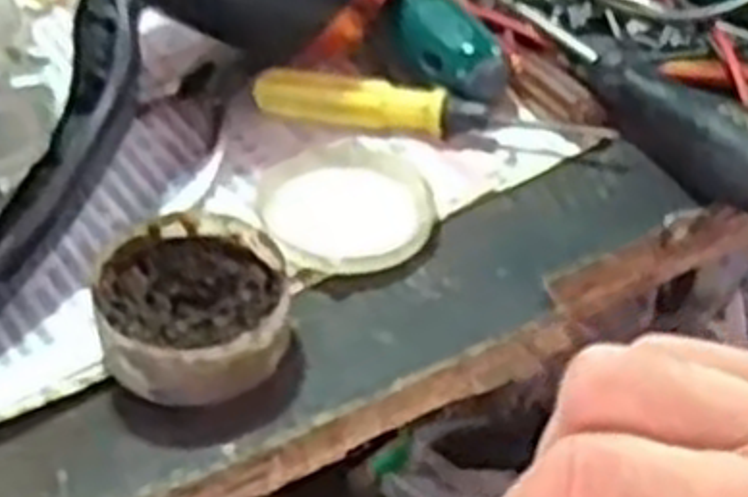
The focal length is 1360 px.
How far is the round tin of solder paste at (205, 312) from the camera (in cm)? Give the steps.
Edge pixels: (92, 293), (294, 293)
Actual size parallel to the image plane ≈ 5.8 cm
Size in the image = 294 − 92 = 202 px
Distance from the camera = focal length × actual size / size in the image = 1360 × 5.8 / 202 = 39.0 cm
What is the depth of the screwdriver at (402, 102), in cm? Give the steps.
Edge pixels: (252, 88), (517, 120)
Actual size parallel to the image plane ≈ 9.2 cm
Size in the image = √((517 − 252)² + (120 − 88)²) = 267 px
Distance from the camera = focal length × actual size / size in the image = 1360 × 9.2 / 267 = 46.9 cm
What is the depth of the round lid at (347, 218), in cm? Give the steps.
Edge pixels: (255, 207), (437, 208)
Actual size parallel to the image plane ≈ 5.9 cm
Size in the image = √((437 − 255)² + (208 − 207)²) = 182 px
Distance from the camera = focal length × actual size / size in the image = 1360 × 5.9 / 182 = 44.1 cm
